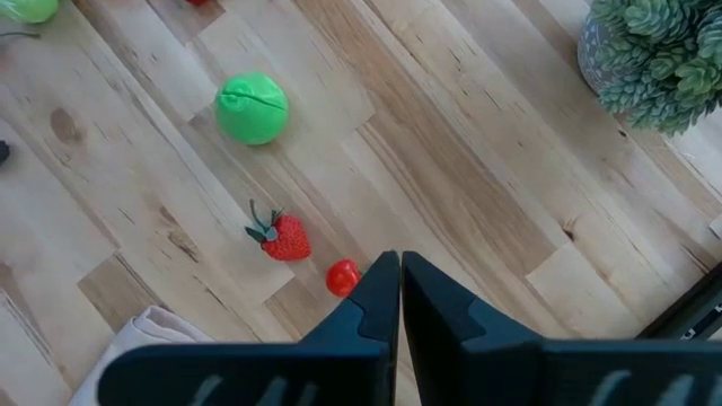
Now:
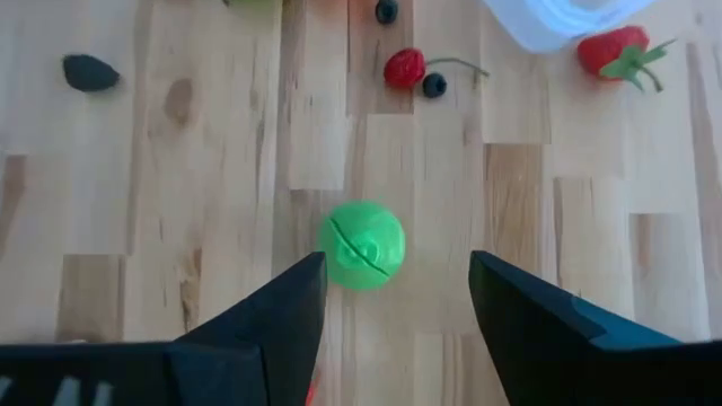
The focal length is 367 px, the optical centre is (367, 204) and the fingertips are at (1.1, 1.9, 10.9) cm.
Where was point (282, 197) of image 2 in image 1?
[187, 132]
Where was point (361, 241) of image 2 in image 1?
[233, 85]
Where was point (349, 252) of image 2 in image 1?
[230, 97]
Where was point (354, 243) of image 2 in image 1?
[229, 89]
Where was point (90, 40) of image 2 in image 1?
out of view
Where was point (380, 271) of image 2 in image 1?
[269, 105]
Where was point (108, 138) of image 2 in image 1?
[38, 189]
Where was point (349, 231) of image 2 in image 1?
[223, 88]
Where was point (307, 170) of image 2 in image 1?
[187, 101]
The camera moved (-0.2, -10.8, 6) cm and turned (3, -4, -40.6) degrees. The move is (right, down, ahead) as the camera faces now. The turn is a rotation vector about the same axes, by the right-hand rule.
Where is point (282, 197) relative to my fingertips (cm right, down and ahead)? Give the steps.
In image 1: (187, 132)
Lens distortion: small
Corrected for the turn = (187, 132) rotated by (-3, 4, 40.6) degrees = (297, 65)
Parallax in y = 65 - 197 = -132 px
Pixels from centre = 65 - 204 = -139 px
Depth = (focal length * move down - pixels from centre * move ahead) / parallax = (367 * (-10.8) - (-139) * 6) / (-132) = (-3963.6 - (-834)) / (-132) = -3129.6 / (-132) = 23.7 cm
Right of the camera = (x - centre x) * depth / focal length = (282 - 367) * 23.7 / 367 = -5.5 cm
Down from the camera = (y - centre y) * depth / focal length = (197 - 204) * 23.7 / 367 = -0.5 cm
From the fingertips = (right, down, depth) - fingertips = (-5.5, -0.5, 23.7) - (1.1, 1.9, 10.9) = (-6.6, -2.4, 12.8) cm
If I closed now, would that point be between the fingertips? no
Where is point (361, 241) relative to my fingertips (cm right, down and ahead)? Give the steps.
In image 1: (233, 85)
Lens distortion: small
Corrected for the turn = (233, 85) rotated by (-3, 4, 40.6) degrees = (360, 58)
Parallax in y = 58 - 241 = -183 px
Pixels from centre = 58 - 204 = -146 px
Depth = (focal length * move down - pixels from centre * move ahead) / parallax = (367 * (-10.8) - (-146) * 6) / (-183) = (-3963.6 - (-876)) / (-183) = -3087.6 / (-183) = 16.9 cm
Right of the camera = (x - centre x) * depth / focal length = (361 - 367) * 16.9 / 367 = -0.3 cm
Down from the camera = (y - centre y) * depth / focal length = (241 - 204) * 16.9 / 367 = 1.7 cm
From the fingertips = (right, down, depth) - fingertips = (-0.3, 1.7, 16.9) - (1.1, 1.9, 10.9) = (-1.4, -0.2, 6.0) cm
If I closed now, would that point be between the fingertips? no
